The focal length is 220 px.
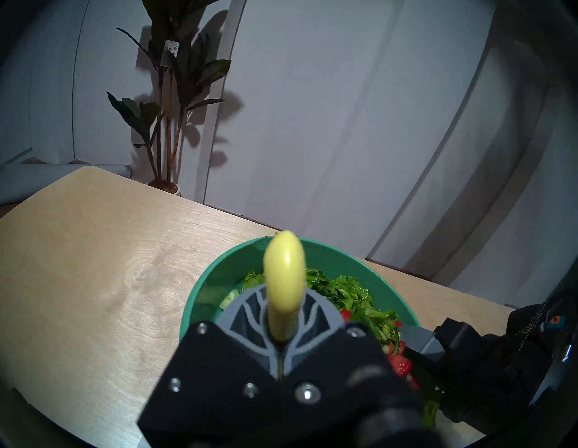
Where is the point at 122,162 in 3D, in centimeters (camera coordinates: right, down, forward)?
(-126.4, -47.3, 158.1)

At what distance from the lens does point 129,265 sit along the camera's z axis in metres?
0.260

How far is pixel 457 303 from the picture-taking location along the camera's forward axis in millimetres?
406

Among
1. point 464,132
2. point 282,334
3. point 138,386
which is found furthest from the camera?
point 464,132

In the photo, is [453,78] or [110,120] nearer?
[453,78]

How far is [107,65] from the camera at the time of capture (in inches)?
47.72

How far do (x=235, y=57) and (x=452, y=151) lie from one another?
1498 mm

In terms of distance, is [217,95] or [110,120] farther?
[110,120]

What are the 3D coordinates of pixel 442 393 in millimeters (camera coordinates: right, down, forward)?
(129, 140, 141)

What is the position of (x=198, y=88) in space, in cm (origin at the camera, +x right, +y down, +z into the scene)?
(-44.6, -69.8, 106.7)

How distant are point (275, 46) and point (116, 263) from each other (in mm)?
1379

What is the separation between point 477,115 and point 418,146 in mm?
551

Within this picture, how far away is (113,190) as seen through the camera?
361mm

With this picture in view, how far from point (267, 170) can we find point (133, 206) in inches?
48.65

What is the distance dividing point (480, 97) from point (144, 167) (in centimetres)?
223.5

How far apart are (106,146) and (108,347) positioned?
6.491ft

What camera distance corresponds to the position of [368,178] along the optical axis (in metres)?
1.286

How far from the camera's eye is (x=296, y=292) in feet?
0.247

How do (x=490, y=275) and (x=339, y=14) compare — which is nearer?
(x=339, y=14)

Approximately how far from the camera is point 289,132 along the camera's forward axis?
54.15 inches

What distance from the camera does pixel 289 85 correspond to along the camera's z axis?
1235 millimetres

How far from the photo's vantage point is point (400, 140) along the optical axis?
3.770 ft

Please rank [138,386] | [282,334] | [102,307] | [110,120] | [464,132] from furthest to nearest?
[110,120] → [464,132] → [102,307] → [138,386] → [282,334]
